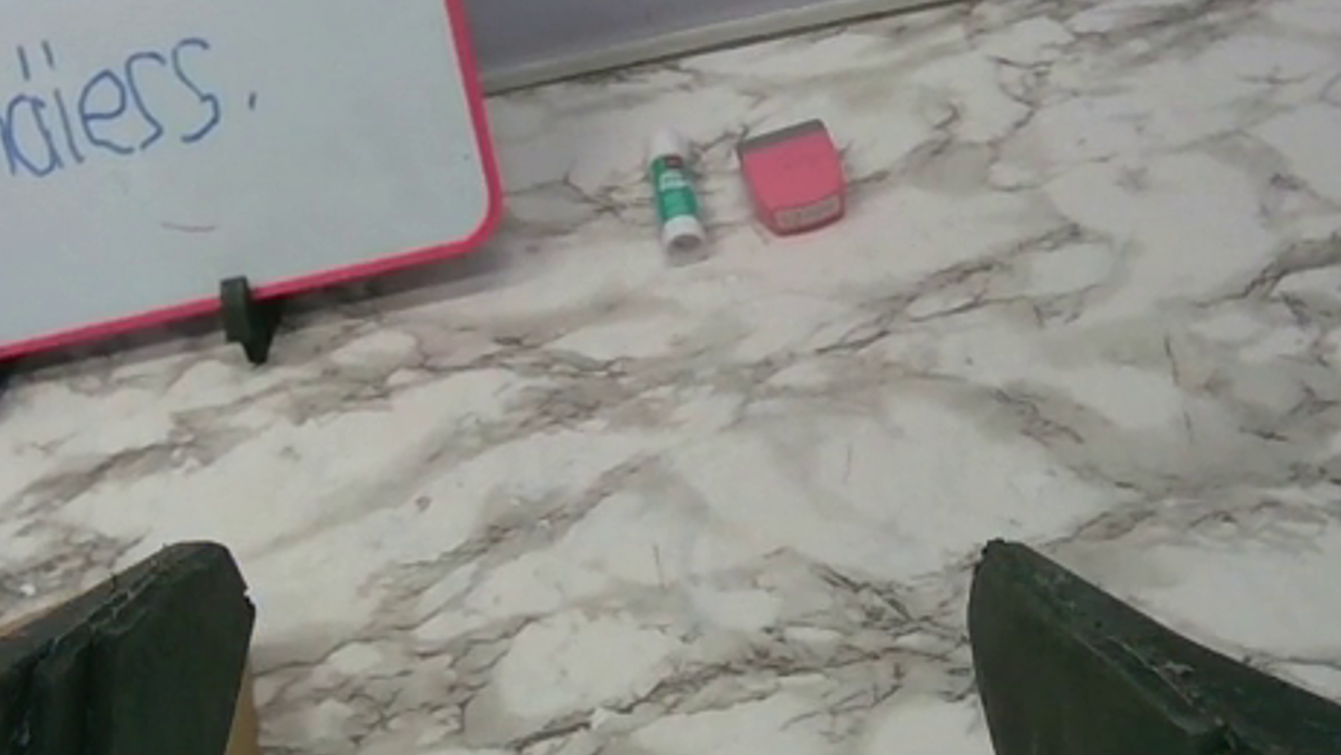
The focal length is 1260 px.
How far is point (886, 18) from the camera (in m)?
0.67
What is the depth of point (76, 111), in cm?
60.2
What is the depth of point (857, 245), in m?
0.57
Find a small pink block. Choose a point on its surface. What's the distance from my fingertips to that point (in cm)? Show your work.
Where the fingertips would meet: pixel (601, 572), depth ≈ 14.9 cm
Small pink block: pixel (788, 158), depth ≈ 58.3 cm
Forward = object depth - fingertip depth = 58.3 - 14.9 = 43.4 cm
Right of the fingertips ≈ 7.1 cm
Down from the fingertips ≈ -13.6 cm
Distance = √(forward² + right² + down²) = √(43.4² + 7.1² + (-13.6)²) = 46.0 cm
